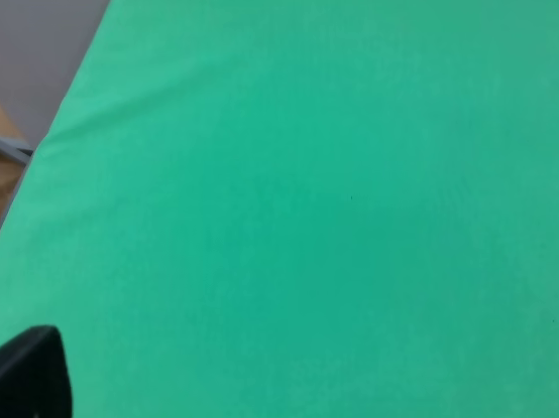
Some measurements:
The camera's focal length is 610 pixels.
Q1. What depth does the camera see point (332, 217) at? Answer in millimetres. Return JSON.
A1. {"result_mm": 401}

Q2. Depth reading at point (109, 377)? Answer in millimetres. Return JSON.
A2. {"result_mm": 359}

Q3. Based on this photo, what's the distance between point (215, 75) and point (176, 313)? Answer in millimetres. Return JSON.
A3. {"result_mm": 194}

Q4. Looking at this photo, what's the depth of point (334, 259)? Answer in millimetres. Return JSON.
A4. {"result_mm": 386}

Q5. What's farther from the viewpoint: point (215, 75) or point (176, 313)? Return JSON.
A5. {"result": "point (215, 75)"}

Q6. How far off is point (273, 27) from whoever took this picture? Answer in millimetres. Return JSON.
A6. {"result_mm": 494}

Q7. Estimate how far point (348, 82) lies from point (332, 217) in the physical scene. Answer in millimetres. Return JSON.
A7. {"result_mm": 117}

